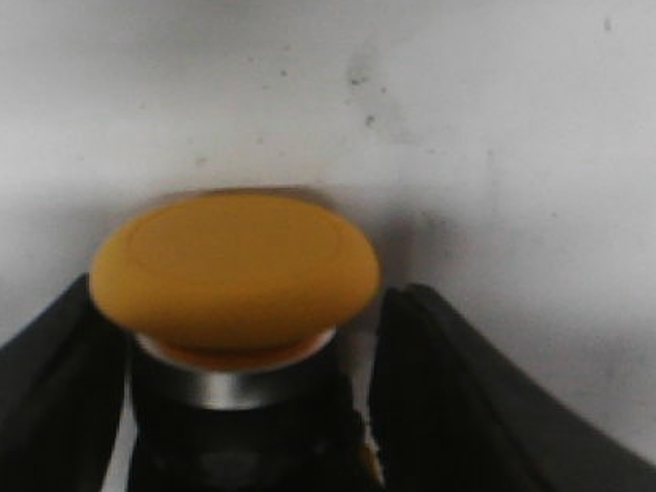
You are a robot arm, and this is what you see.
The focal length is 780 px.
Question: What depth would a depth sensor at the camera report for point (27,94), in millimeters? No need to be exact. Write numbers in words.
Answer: One hundred ten millimetres

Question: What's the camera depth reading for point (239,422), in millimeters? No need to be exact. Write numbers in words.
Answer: Ninety-nine millimetres

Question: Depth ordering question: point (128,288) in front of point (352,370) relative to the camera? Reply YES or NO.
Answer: YES

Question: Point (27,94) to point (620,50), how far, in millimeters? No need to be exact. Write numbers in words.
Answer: Ninety millimetres

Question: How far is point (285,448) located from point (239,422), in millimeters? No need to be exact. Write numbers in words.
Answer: Seven millimetres

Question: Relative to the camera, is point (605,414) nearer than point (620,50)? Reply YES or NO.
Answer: NO

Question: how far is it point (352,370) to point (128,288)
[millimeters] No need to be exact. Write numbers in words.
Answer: Forty-six millimetres

